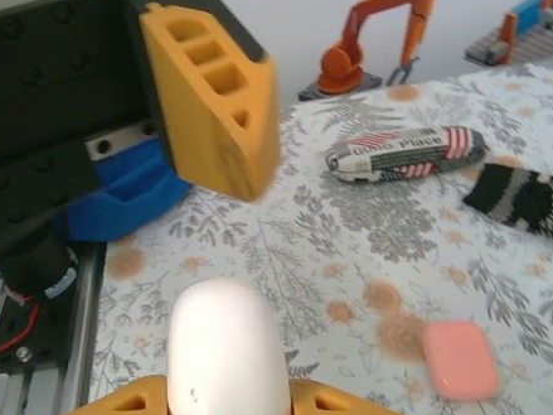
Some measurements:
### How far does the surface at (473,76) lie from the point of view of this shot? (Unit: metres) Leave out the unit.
0.677

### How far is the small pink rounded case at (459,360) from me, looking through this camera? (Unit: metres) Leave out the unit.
0.356

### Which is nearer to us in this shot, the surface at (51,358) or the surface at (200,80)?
surface at (200,80)

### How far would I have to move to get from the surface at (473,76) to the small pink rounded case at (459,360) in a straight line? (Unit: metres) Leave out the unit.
0.443

